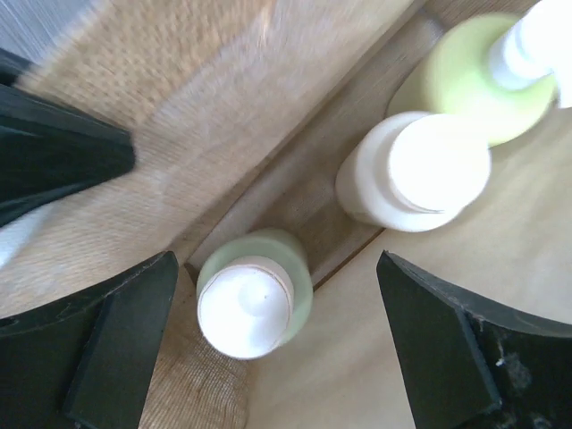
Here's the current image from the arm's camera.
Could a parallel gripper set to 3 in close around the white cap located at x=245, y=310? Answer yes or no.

Yes

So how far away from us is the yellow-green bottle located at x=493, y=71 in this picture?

Around 16.8 cm

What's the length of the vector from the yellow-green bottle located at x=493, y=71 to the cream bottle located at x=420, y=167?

Around 6.3 cm

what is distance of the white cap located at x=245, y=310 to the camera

Around 16.6 cm

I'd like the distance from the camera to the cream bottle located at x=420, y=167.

Around 15.9 cm

